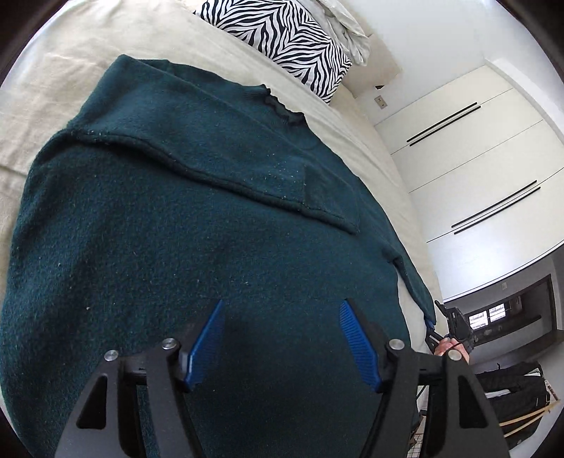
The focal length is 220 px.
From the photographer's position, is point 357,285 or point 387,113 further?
point 387,113

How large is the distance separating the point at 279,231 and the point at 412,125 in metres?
2.35

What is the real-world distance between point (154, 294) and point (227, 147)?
0.14 meters

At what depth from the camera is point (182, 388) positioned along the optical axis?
56mm

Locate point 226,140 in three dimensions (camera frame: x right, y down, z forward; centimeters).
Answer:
(-5.3, -9.7, 18.3)

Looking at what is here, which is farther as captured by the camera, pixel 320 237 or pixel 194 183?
pixel 320 237

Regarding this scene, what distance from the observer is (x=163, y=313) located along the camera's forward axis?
0.10 m

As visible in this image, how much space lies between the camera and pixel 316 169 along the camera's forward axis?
0.28m

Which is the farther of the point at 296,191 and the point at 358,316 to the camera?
the point at 296,191

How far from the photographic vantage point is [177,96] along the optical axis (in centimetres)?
15.9

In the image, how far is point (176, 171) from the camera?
0.458 feet

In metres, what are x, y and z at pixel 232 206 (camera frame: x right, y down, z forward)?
(-0.039, -0.029, 0.167)

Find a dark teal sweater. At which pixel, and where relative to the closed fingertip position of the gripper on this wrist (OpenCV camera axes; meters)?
[197,218], offset (-0.058, -0.052, 0.011)

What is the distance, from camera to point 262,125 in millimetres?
239

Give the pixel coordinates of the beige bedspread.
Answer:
(116, 46)

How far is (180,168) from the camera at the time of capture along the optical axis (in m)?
0.14

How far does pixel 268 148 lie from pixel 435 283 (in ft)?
2.79

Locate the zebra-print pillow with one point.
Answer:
(282, 35)

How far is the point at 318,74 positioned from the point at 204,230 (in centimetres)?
73.3

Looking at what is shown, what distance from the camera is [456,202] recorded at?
1334mm
